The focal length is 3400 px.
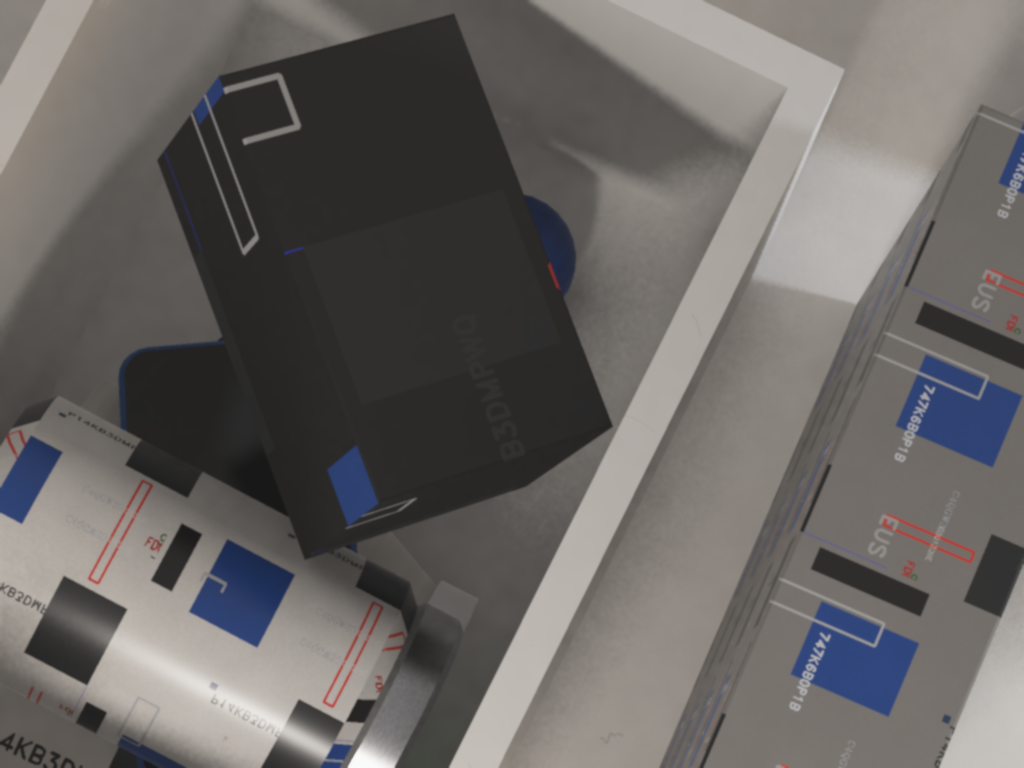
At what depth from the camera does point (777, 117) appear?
90.9 cm

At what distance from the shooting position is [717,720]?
32.49 inches

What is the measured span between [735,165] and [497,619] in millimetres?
180

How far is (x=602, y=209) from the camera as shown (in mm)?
1127

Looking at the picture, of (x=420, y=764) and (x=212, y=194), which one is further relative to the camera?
(x=420, y=764)

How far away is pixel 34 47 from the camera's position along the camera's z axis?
2.989ft

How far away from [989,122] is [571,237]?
0.28 m

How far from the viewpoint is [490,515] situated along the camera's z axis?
3.646 ft

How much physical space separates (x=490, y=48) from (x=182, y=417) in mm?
149

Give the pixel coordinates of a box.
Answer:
[380, 284]

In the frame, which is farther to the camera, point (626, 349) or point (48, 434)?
point (626, 349)

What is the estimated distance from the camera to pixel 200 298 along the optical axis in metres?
1.12

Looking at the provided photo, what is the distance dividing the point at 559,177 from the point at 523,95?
65 mm

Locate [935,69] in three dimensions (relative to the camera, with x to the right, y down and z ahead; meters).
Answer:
(0.142, -0.105, 1.137)

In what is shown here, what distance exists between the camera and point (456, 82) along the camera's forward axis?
0.92 metres

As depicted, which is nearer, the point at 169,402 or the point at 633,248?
the point at 169,402

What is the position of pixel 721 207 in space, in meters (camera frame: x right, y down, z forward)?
(0.067, -0.056, 1.085)

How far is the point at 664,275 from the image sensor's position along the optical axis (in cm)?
112.3
